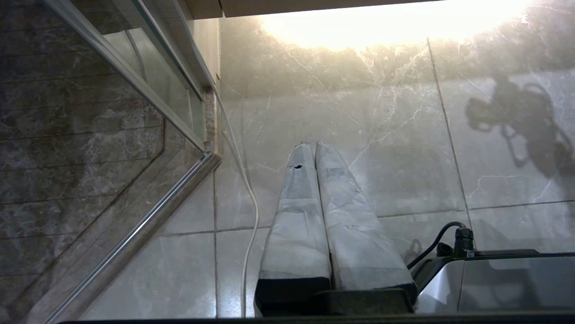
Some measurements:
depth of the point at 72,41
Measured from the camera, the point at 72,41 is 69.2 cm away.
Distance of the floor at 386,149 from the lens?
The floor at 386,149 is at a depth of 69.6 cm.
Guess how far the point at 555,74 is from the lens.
Looking through the camera, the point at 555,74 is about 73.2 cm away.
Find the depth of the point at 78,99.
The distance from the camera to the point at 78,99 is 70.4 cm.
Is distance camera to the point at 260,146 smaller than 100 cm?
Yes.
